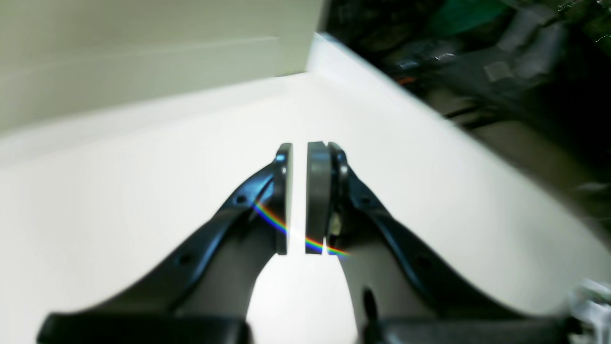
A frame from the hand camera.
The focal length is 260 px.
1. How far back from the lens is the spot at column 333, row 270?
About 0.382 metres
